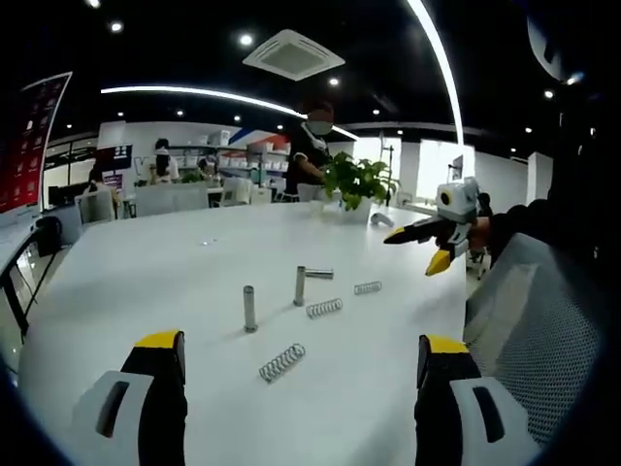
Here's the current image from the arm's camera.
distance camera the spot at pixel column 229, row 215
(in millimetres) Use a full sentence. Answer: Seen from the camera, the spot at pixel column 229, row 215 lies at a depth of 922 mm.
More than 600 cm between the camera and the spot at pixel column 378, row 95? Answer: no
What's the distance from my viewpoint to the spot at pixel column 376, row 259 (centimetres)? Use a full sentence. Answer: The distance between the lens and the spot at pixel column 376, row 259 is 48.4 cm.
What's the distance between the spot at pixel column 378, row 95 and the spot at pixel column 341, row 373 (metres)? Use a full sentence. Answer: Taking depth into account, the spot at pixel column 378, row 95 and the spot at pixel column 341, row 373 are 4.287 m apart.
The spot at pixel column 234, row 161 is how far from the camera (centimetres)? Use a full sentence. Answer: The spot at pixel column 234, row 161 has a depth from the camera of 442.4 cm.
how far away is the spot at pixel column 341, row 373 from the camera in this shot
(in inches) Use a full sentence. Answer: Along the camera's viewing axis, the spot at pixel column 341, row 373 is 6.7 in out.
